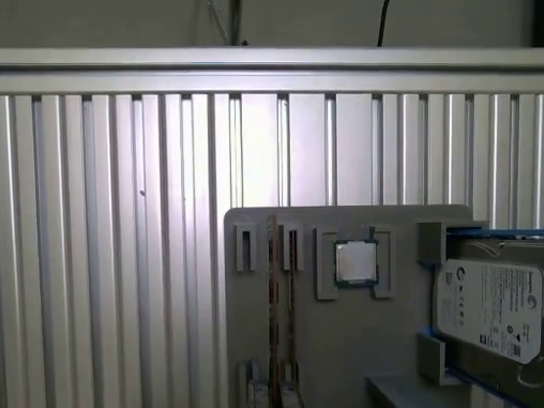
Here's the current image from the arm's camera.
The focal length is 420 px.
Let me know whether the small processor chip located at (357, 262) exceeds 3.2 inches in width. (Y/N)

N

